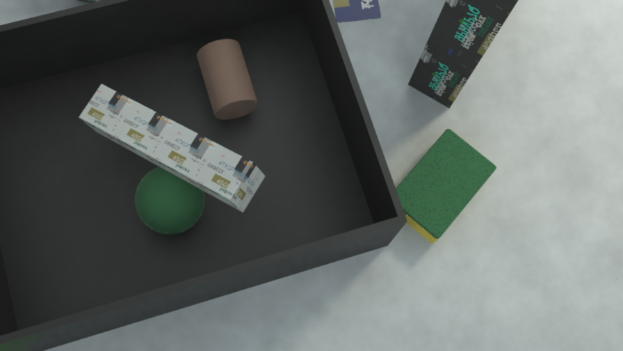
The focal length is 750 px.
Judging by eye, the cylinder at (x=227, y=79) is 80.5 cm from the camera.
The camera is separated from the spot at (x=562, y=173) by 85.3 cm.
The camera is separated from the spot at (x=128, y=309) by 68.8 cm.
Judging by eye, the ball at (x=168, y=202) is 74.4 cm from the camera.
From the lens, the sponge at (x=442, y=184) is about 80.7 cm away.
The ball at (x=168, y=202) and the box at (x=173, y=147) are 5.8 cm apart.
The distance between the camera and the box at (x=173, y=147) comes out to 72.2 cm.
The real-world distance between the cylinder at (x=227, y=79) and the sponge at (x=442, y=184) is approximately 25.7 cm.
